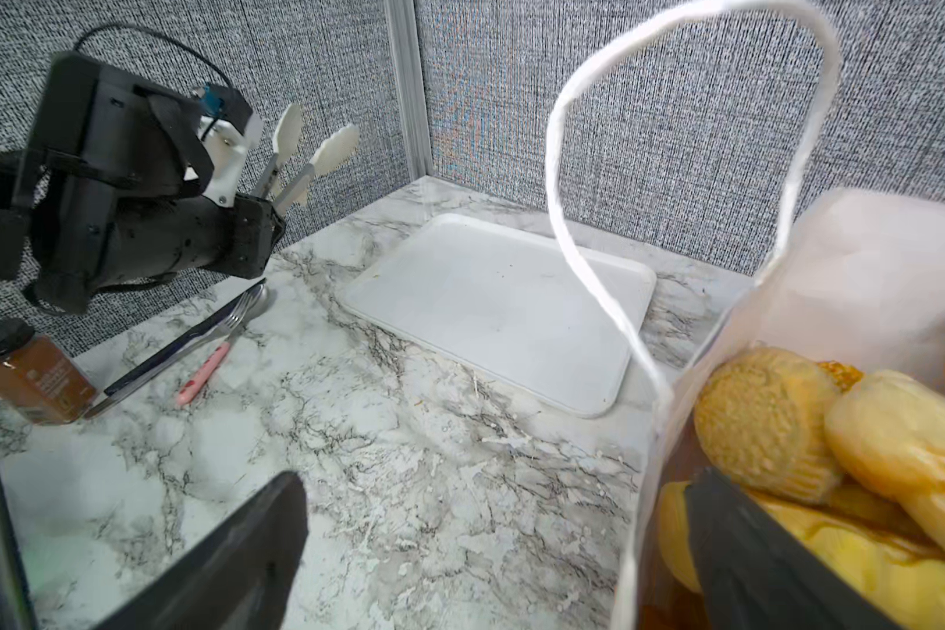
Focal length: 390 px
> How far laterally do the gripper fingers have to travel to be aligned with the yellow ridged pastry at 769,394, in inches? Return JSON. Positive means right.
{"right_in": 5.0}
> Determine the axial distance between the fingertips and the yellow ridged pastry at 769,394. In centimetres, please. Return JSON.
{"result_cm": 7.6}
